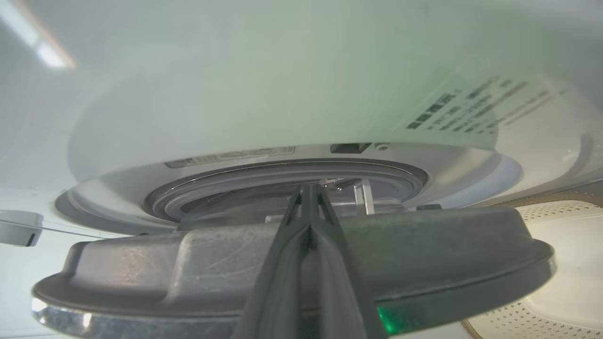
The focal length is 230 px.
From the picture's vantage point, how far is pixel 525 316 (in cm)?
36.4

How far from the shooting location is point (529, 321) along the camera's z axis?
1.180 feet
